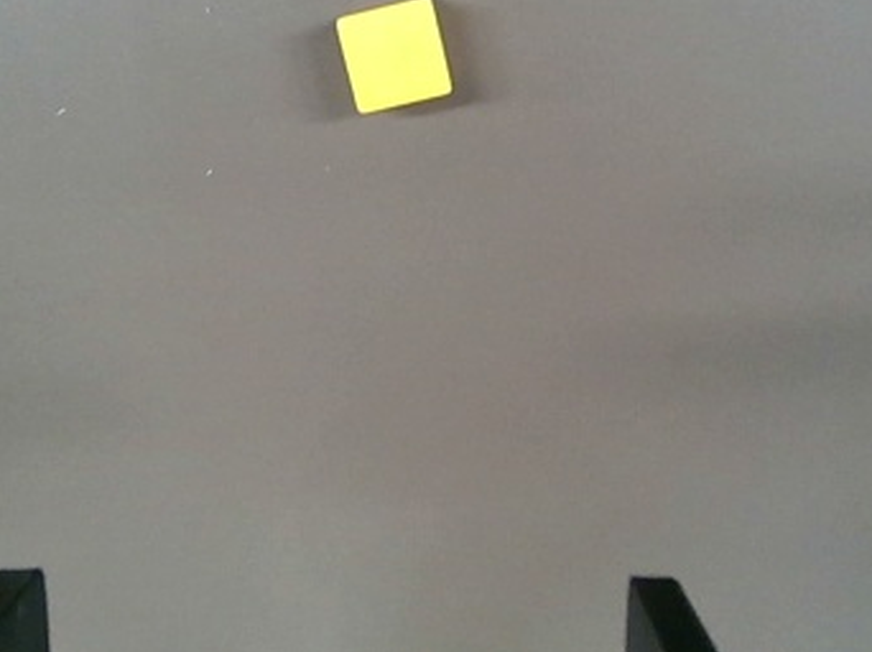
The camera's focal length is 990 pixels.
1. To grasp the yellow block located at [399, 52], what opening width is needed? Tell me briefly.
Close to 0.052 metres.
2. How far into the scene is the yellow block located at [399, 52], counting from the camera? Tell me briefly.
Roughly 0.499 metres.
